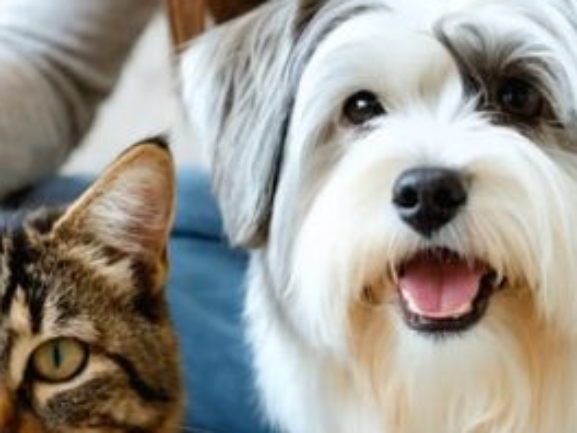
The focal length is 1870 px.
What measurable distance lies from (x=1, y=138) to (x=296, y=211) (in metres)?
0.61

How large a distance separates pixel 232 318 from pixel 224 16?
0.39m

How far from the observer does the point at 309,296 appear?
66.0 inches

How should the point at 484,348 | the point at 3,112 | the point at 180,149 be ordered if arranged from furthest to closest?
the point at 180,149, the point at 3,112, the point at 484,348

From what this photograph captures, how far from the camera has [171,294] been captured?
7.80 feet

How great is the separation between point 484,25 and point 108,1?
0.83 metres

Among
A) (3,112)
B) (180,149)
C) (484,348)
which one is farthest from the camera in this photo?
(180,149)

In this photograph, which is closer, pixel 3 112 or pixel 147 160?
pixel 147 160

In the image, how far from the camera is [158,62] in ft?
13.3

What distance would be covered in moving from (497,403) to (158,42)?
2518 millimetres

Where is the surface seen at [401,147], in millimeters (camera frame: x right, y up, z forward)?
(98, 60, 1629)

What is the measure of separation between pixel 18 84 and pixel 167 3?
0.21 m

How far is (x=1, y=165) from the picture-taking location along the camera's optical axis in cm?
223

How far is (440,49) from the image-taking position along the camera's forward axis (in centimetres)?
171

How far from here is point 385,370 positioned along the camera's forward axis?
1.71 meters

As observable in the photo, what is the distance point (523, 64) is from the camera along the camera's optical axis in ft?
5.60

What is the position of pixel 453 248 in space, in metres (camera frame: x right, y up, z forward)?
(0.14, -0.03, 1.62)

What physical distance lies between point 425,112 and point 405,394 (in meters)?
0.26

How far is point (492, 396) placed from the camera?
5.57ft

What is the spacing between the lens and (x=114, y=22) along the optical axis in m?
2.45

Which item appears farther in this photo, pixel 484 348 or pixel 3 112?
pixel 3 112

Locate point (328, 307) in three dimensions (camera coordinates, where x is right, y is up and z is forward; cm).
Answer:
(4, -8, 166)
